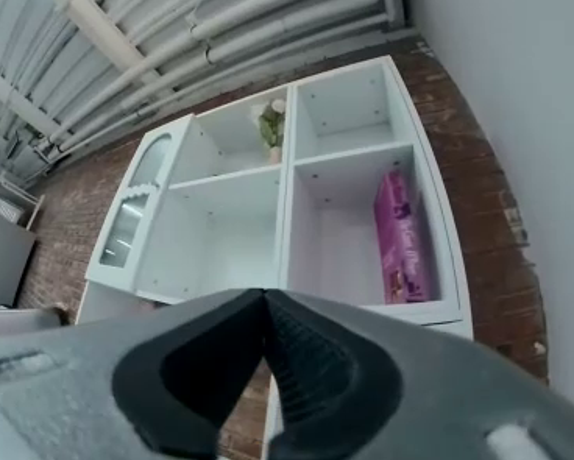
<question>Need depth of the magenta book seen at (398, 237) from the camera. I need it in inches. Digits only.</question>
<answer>15.9</answer>
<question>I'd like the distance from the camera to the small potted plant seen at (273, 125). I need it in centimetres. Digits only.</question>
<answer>66.9</answer>
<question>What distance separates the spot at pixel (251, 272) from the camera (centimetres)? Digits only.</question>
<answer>75.6</answer>
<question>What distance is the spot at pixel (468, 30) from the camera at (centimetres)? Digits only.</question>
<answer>51.1</answer>
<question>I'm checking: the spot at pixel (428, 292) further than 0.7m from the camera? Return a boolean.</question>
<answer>false</answer>
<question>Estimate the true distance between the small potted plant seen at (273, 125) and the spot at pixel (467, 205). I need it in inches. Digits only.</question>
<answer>25.6</answer>
